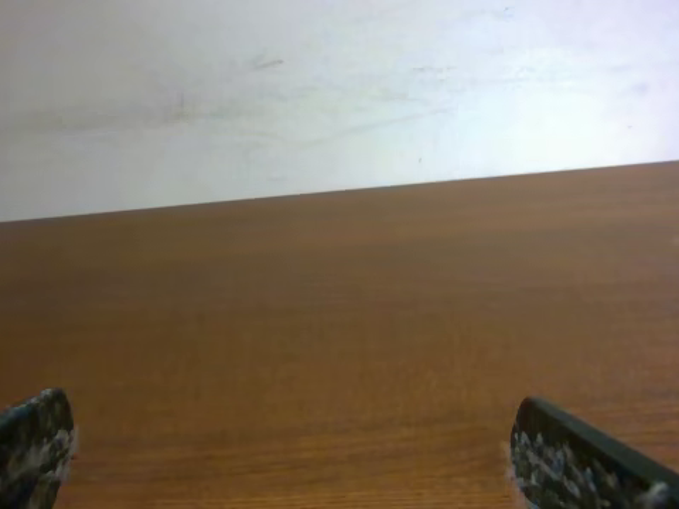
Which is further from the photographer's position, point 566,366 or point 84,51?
point 84,51

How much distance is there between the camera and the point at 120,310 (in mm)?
418

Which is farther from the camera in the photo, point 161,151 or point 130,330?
point 161,151

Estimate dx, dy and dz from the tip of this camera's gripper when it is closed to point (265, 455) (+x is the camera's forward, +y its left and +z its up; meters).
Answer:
(0.184, 0.037, -0.090)

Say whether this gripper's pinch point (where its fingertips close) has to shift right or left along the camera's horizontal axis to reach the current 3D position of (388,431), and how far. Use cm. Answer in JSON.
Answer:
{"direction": "right", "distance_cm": 3.9}

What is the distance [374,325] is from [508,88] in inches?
14.63

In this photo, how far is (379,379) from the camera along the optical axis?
33.0 cm

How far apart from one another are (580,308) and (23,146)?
2.179 feet

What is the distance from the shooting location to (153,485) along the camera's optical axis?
0.26 meters

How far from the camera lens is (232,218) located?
1.886 feet

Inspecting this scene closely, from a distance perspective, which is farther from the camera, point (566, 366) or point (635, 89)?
point (635, 89)

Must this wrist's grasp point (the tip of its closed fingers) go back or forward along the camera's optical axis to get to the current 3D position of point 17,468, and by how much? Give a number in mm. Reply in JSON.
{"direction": "back", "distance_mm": 23}

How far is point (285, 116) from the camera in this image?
1.888ft

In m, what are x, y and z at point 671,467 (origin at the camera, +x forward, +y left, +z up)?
(0.265, -0.181, -0.117)

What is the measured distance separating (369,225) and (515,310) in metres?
0.20

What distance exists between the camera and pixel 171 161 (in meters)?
0.59

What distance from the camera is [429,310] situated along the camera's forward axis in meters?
0.40

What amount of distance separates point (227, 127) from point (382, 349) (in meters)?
0.37

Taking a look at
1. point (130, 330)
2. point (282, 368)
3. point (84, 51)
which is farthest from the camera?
point (84, 51)

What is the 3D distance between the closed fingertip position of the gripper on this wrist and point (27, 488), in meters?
0.05

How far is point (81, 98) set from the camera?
546 mm

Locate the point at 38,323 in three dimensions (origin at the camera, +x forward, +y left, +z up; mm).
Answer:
(406, 282, -64)

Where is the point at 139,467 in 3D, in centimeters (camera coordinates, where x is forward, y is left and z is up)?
(27.3, 12.4, -13.2)

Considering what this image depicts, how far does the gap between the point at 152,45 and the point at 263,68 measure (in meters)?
0.13

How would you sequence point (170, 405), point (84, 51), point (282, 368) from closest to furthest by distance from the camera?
point (170, 405) → point (282, 368) → point (84, 51)

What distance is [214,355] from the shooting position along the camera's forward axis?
35.8cm

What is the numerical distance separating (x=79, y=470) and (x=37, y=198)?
0.47 metres
